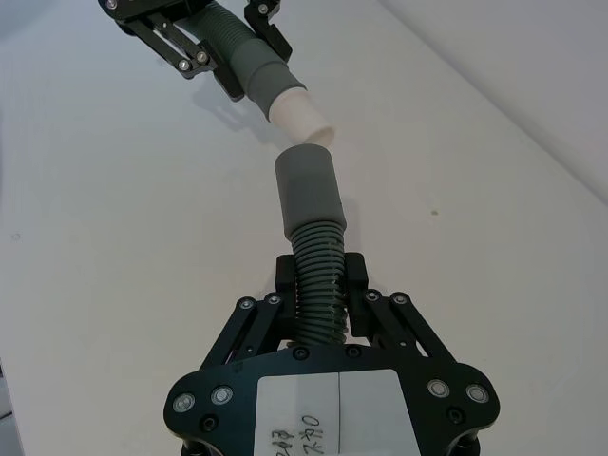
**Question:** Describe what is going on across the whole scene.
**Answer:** Two black mechanical grippers, one at the bottom and one at the top left, each hold a piece of grey-green ribbed hose over a pale surface. The upper piece ends in a white tube that is close to the grey cuff of the lower piece, as if the two are about to be connected.

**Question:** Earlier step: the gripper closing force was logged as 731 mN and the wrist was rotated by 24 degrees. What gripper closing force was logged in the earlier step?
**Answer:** 731 mN

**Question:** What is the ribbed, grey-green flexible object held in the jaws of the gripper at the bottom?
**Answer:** A corrugated hose

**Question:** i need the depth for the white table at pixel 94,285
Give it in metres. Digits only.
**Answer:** 0.305

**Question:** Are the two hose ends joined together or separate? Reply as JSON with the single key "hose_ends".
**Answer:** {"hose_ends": "separate"}

